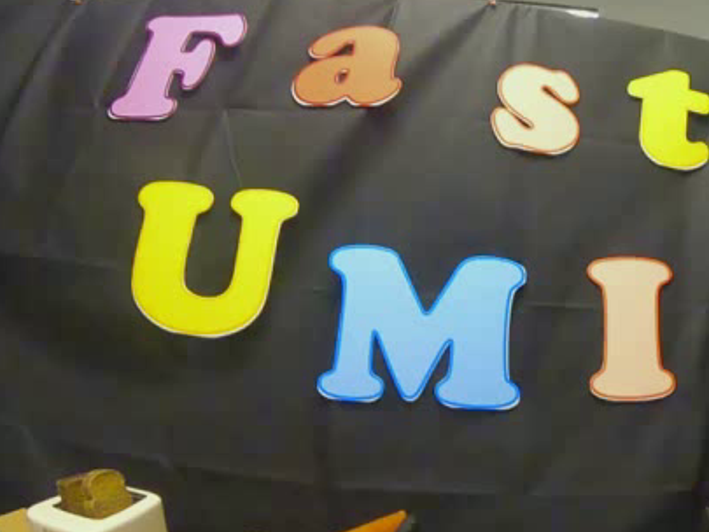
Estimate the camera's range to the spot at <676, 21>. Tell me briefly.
The camera depth at the spot at <676, 21> is 2.522 m.
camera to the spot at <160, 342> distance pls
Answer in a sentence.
From where the picture was taken, the spot at <160, 342> is about 1.052 m away.
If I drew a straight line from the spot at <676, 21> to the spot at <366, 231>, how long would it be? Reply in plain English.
Straight-line distance, the spot at <676, 21> to the spot at <366, 231>: 2.691 m.
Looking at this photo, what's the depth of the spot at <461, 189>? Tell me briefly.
The depth of the spot at <461, 189> is 1.082 m.
